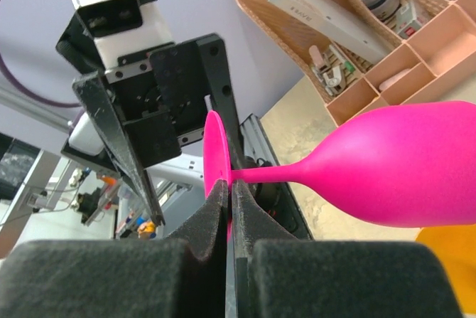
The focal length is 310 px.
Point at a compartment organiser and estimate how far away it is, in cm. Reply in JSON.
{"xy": [446, 40], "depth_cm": 50.5}
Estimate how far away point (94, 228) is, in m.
2.98
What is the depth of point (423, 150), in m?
0.14
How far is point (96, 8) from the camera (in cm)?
20.4
